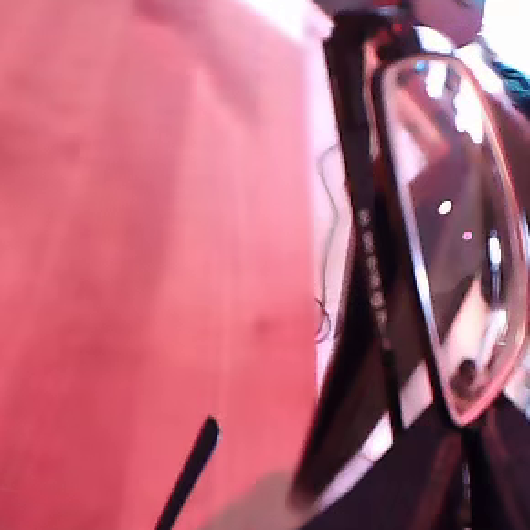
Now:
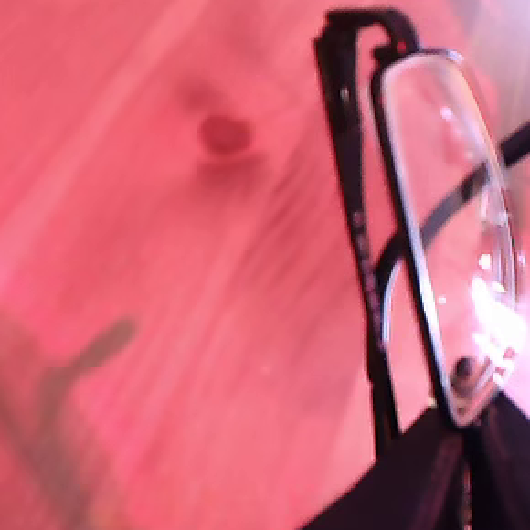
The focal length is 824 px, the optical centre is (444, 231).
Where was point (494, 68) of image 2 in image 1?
[195, 288]
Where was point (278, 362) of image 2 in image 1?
out of view
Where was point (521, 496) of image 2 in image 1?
on the gripper
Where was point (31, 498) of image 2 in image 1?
out of view
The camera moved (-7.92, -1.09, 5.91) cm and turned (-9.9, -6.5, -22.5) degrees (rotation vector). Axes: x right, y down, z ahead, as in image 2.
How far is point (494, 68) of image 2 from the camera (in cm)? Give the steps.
Same point in image 1: (195, 288)
Lens distortion: small
With the camera's turn undone = (195, 288) rotated by (9.9, 6.5, 22.5) degrees = (314, 69)
Disparity in x = 314 - 494 = -180 px
Pixels from centre = 314 - 444 = -130 px
Depth = (focal length * move right - pixels from centre * move ahead) / disparity = (824 * (-7.92) - (-130) * 5.91) / (-180) = (-6526.08 - (-768.3)) / (-180) = -5757.78 / (-180) = 32.0 cm
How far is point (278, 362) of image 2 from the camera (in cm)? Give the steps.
Same point in image 1: out of view, so can't triangulate
Depth by eye ~ 20.0 cm
